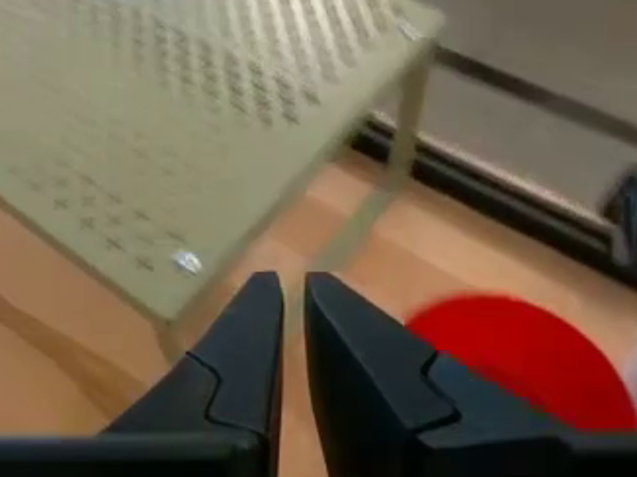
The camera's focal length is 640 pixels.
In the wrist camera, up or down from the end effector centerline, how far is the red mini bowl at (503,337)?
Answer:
down: 5.1 in
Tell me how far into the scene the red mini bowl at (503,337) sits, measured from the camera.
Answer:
13.2 in
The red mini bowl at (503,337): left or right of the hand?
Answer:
right
